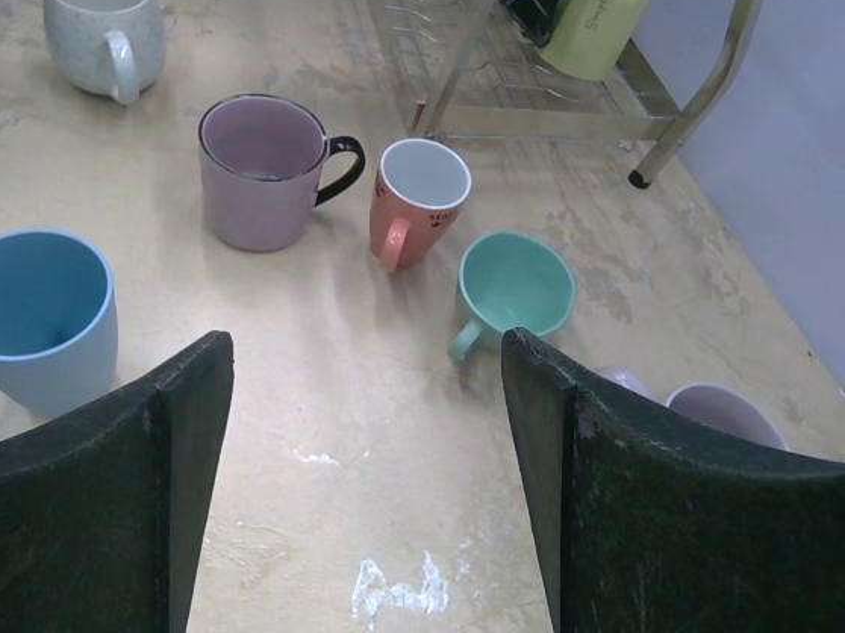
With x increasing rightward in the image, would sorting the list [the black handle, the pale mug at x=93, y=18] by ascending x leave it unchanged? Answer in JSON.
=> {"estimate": "no"}
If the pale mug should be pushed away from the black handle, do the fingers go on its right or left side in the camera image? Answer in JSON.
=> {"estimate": "right"}
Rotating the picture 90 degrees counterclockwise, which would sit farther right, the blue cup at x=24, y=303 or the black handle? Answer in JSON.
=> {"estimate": "the blue cup"}
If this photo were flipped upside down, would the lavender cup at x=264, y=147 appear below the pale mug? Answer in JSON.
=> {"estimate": "no"}
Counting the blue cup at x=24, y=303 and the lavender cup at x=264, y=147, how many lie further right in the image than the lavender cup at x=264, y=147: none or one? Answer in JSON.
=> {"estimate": "none"}
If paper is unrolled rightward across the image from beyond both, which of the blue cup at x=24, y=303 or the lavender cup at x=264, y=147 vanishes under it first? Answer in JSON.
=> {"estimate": "the blue cup"}
